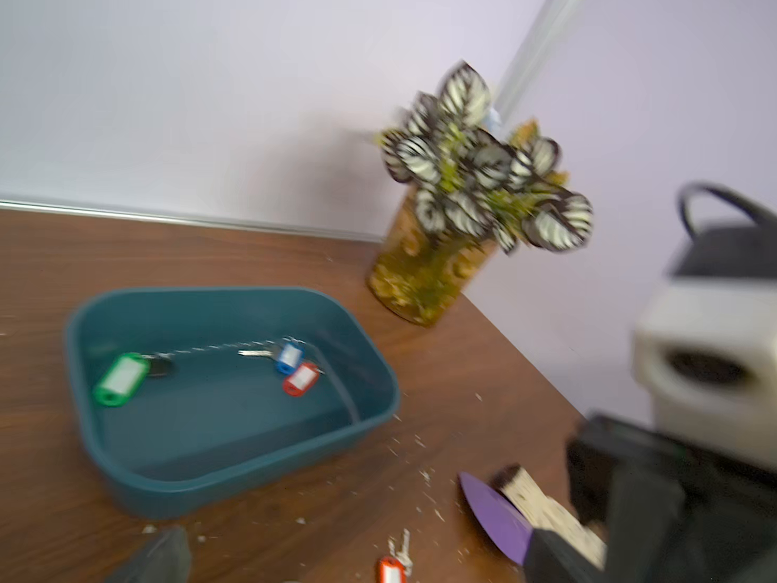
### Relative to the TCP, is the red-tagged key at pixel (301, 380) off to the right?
No

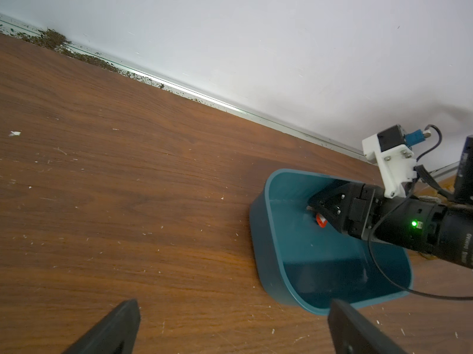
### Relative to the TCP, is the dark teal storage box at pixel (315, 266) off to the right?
Yes

